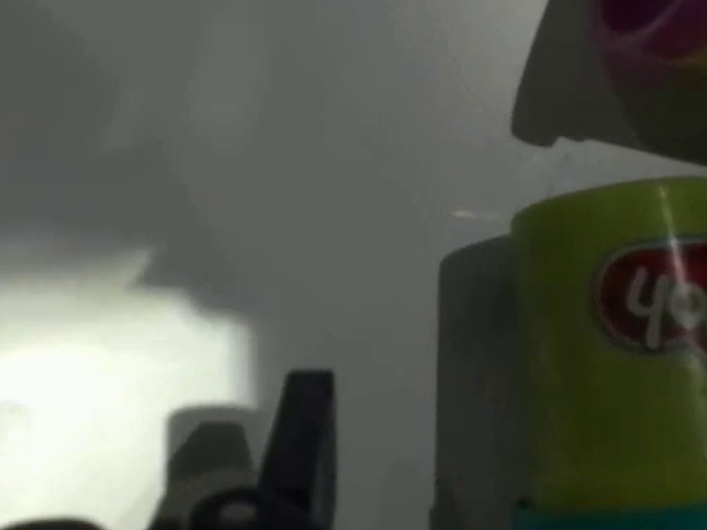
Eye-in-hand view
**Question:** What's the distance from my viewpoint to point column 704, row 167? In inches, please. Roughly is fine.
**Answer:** 8 inches.

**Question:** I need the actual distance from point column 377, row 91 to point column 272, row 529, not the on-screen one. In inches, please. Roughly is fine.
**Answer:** 4 inches.

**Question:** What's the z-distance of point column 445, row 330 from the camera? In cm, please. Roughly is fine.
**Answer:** 19 centimetres.

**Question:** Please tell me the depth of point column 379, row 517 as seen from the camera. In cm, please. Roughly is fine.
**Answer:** 19 centimetres.

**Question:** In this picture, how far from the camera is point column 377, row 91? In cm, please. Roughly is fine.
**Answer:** 19 centimetres.

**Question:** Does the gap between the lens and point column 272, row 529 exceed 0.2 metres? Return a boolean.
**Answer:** False

